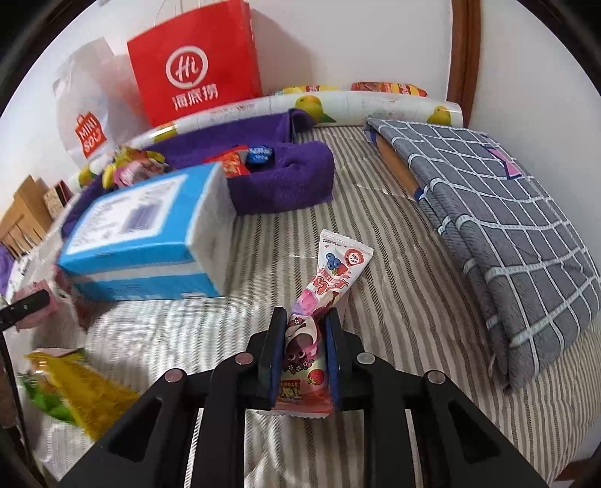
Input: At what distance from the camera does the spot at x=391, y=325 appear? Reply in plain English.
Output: 0.126 m from the camera.
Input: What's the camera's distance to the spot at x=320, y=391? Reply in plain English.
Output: That's 0.089 m.
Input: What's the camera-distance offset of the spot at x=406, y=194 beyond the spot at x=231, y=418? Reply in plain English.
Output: by 0.160 m
